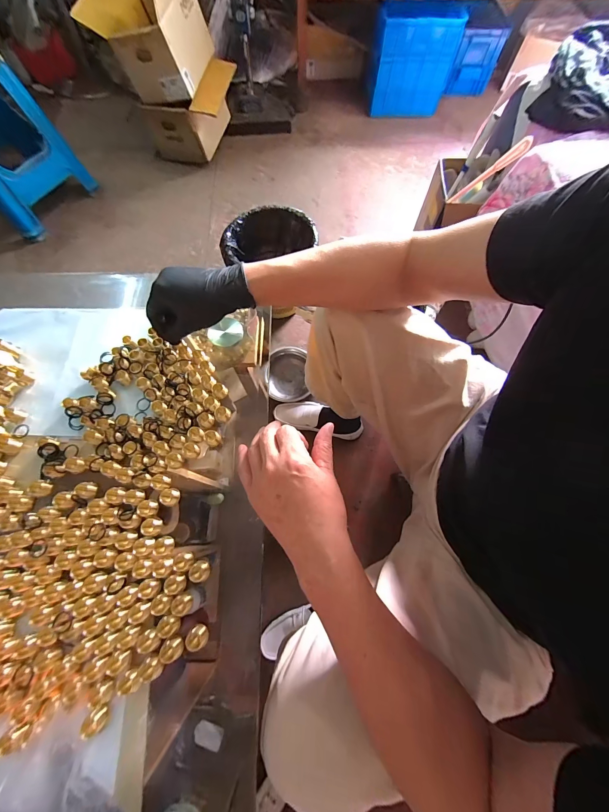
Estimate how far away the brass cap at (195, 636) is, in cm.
30.6
